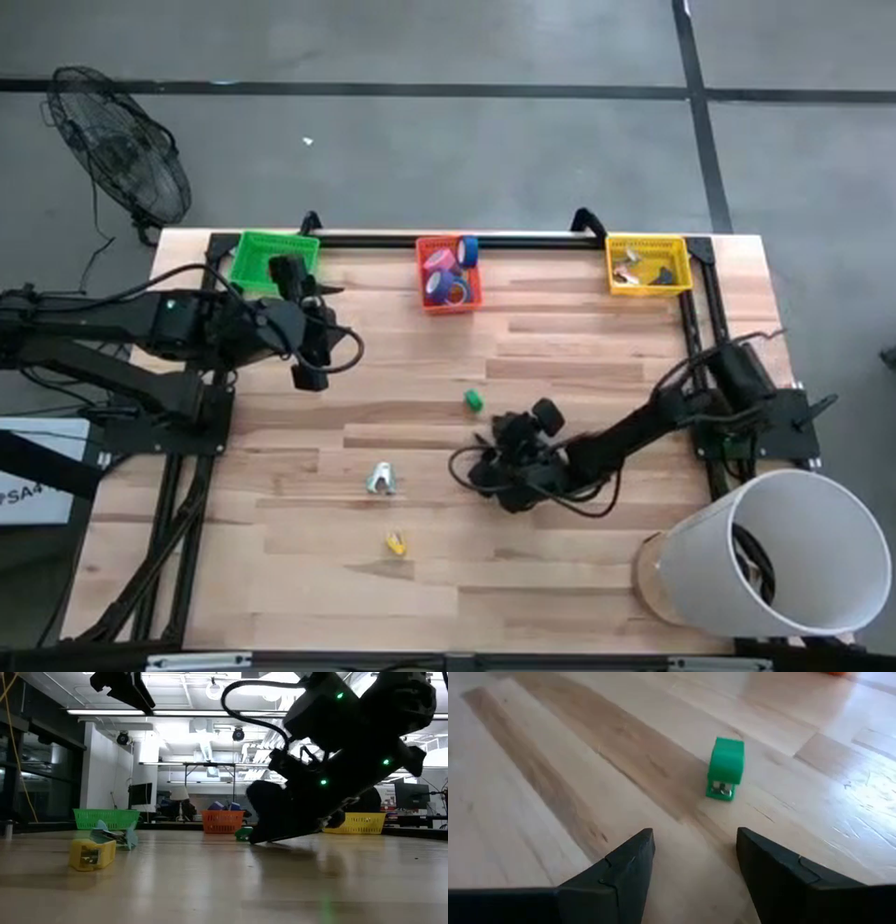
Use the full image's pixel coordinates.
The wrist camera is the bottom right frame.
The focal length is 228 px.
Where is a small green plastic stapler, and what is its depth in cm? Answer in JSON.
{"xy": [726, 767], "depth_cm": 10.4}
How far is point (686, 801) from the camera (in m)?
0.11
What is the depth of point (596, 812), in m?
0.11
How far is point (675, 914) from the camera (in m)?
0.08
